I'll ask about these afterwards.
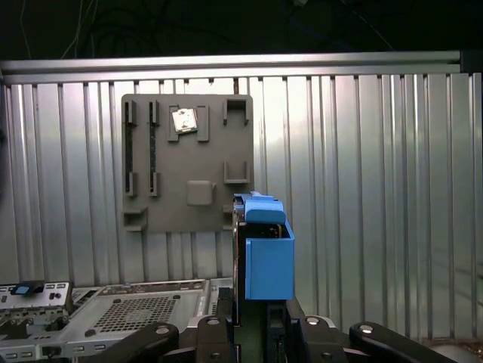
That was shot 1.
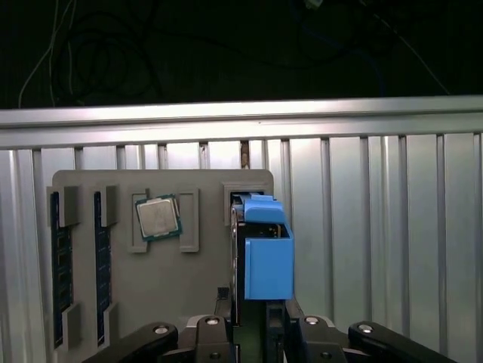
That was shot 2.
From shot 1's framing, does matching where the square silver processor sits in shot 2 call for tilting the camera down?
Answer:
no
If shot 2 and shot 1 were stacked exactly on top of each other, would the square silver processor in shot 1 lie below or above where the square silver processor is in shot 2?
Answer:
above
